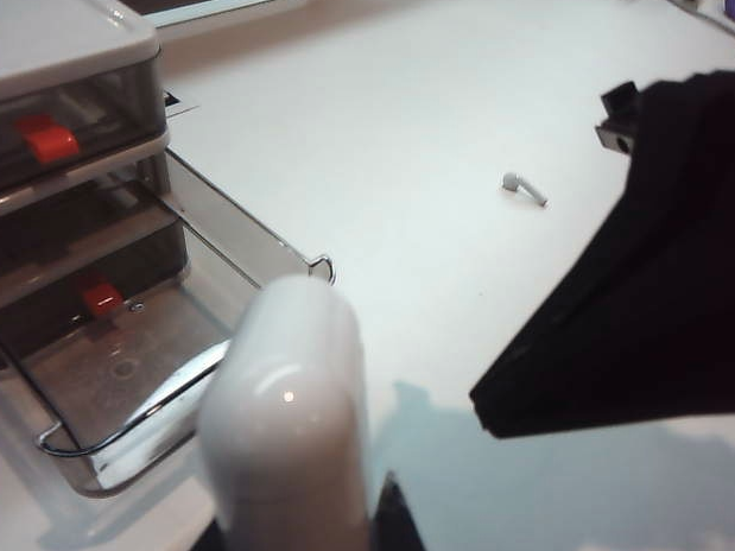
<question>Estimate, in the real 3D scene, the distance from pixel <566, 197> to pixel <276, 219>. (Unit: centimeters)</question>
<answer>That's roughly 25.6 centimeters.</answer>
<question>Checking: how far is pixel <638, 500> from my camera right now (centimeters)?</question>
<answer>That's 28.5 centimeters.</answer>
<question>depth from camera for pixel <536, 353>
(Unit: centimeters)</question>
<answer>About 11.1 centimeters.</answer>
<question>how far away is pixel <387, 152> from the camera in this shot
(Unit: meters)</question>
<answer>0.489 meters.</answer>
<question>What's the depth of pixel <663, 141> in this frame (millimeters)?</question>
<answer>119 millimeters, roughly.</answer>
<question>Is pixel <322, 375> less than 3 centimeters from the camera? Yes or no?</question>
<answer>no</answer>
